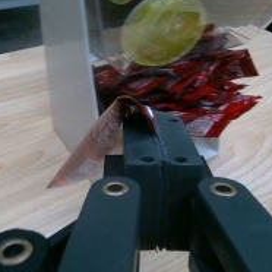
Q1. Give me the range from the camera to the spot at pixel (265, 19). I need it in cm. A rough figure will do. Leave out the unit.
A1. 23

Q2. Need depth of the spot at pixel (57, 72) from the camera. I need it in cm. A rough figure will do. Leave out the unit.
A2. 28

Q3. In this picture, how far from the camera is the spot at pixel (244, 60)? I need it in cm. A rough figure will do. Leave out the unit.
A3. 27

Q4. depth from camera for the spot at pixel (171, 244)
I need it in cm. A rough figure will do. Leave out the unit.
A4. 9

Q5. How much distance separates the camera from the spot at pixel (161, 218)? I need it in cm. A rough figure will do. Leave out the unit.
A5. 9

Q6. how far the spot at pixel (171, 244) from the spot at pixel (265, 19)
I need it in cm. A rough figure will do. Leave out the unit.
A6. 20

